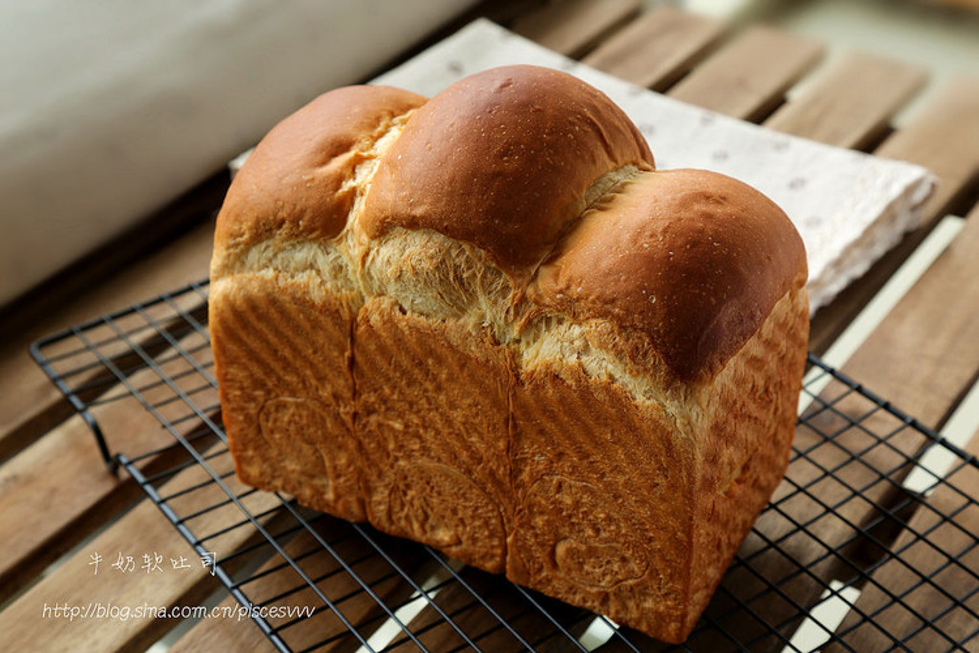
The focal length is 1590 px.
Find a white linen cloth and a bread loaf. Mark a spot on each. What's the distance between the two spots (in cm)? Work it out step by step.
White linen cloth: pixel (726, 145), depth: about 74.7 cm
Bread loaf: pixel (513, 338), depth: about 50.0 cm
Offset across the image: about 13.6 cm
Depth offset = 74.7 - 50.0 = 24.7 cm
Straight-line distance = sqrt(offset across the image^2 + depth offset^2) = sqrt(13.6^2 + 24.7^2) = 28.2 cm
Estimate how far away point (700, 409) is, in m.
0.478
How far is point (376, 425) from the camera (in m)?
0.536
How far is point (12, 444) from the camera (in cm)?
62.5
